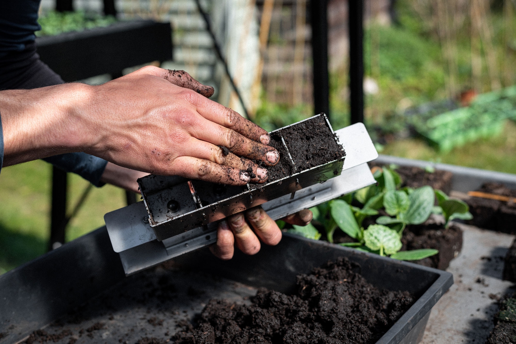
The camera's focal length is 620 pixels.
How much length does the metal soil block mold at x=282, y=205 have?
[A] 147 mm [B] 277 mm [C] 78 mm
B
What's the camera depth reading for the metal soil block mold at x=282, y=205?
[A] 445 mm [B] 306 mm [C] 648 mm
C
